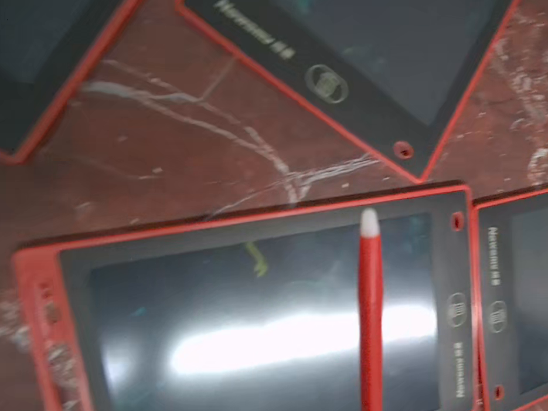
(1) Give an estimate of the distance between the red stylus at (x=370, y=325) and the red clip strip at (x=48, y=338). Measure in centimeters. Roughly is fine. Tell me briefly.
Solution: Straight line: 18 cm.
(2) Q: distance between the spot at (x=171, y=128) and the writing tablet at (x=199, y=393), in centimeters? Roughly is fine. Answer in a sentence.
Solution: My estimate is 12 cm.
(3) What's nearer the camera in this picture, the red stylus at (x=370, y=325) or the writing tablet at (x=199, y=393)? Answer in a sentence.
Solution: The nearer one is the red stylus.
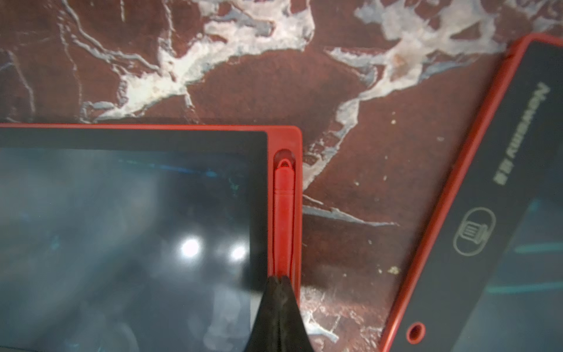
(4) Give an estimate of the distance between the spot at (x=271, y=108) and the tablet at (x=122, y=228). Measure in centimeters. Roughly is fine. Tell me briefly.
Solution: Straight line: 10 cm.
(5) Q: distance between the spot at (x=217, y=24) and the stylus at (x=283, y=210), in centimeters? Roughly is fine. Answer in a sentence.
Solution: My estimate is 8 cm.
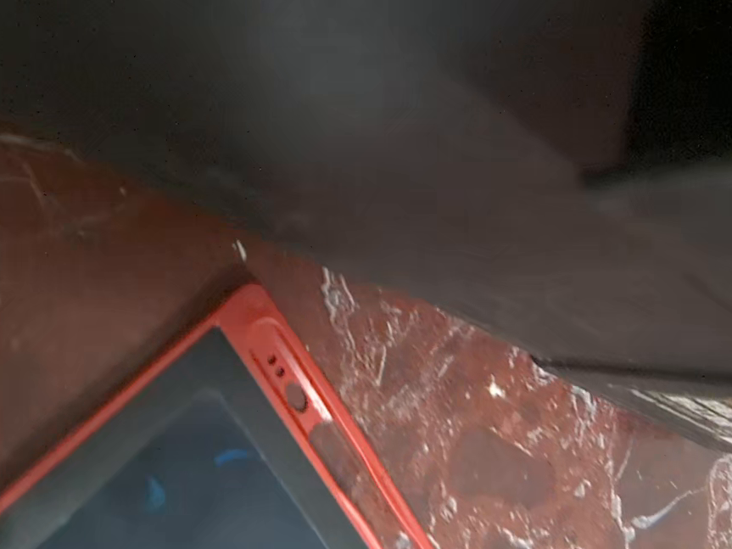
(6) Give an estimate of the distance between the spot at (x=8, y=401) and the spot at (x=308, y=524). Measure in centimeters. Roughly is fine. Tell me briefly.
Solution: Straight line: 8 cm.
(7) Q: distance between the spot at (x=186, y=532) and the spot at (x=306, y=516), in centimeters? Roughly is fine. Answer in a sentence.
Solution: My estimate is 3 cm.
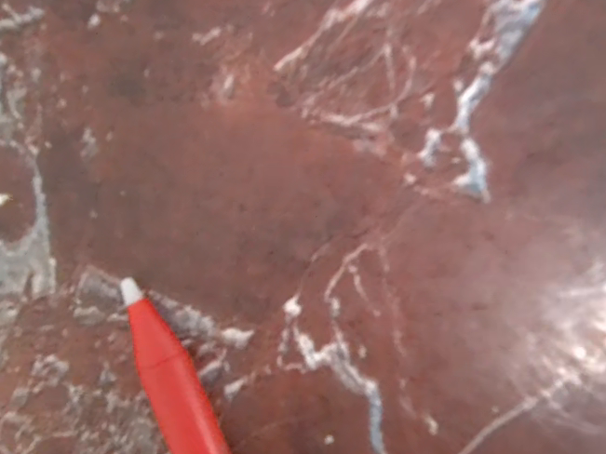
(8) Give an estimate of the distance between the loose red stylus at (x=196, y=416) and the spot at (x=484, y=213). Measure in centimeters. Roughly is fine. Tell me briefly.
Solution: Straight line: 5 cm.
(9) Q: distance between the spot at (x=348, y=32) and the spot at (x=390, y=287), in centimeters? Roughly is fine. Answer in a sentence.
Solution: My estimate is 4 cm.
